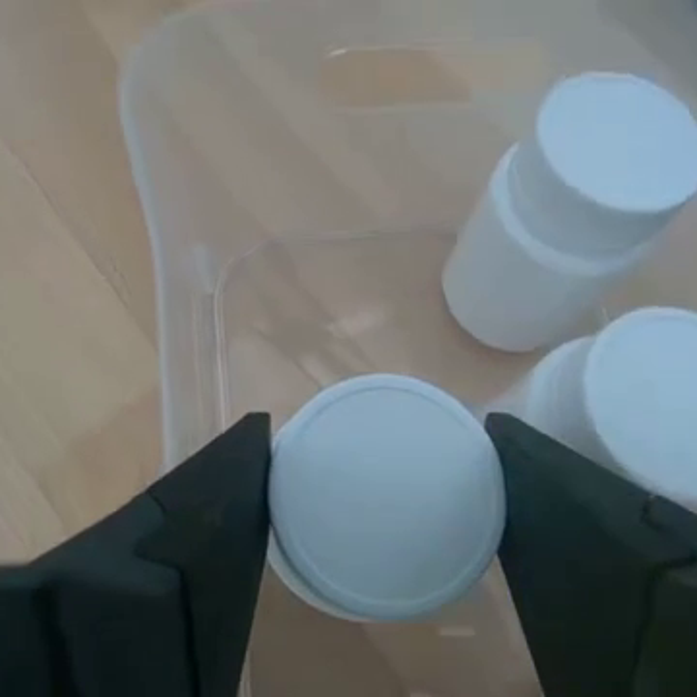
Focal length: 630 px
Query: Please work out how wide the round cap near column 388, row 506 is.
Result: 1.4 inches
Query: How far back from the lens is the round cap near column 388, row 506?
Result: 3.6 inches
